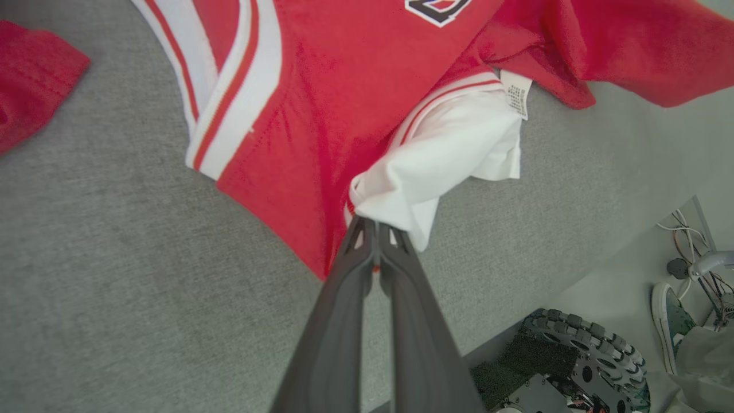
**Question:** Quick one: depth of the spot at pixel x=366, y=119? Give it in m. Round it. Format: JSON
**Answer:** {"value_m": 0.13}

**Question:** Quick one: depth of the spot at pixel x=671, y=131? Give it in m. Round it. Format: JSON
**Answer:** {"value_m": 0.25}

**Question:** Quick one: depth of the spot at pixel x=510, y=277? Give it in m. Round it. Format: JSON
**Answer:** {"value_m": 0.16}

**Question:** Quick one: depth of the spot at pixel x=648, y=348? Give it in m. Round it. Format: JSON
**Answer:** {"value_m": 0.55}

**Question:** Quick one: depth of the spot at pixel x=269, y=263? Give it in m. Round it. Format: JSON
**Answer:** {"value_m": 0.11}

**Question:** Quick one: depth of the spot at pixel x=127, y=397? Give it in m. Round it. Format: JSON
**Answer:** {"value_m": 0.09}

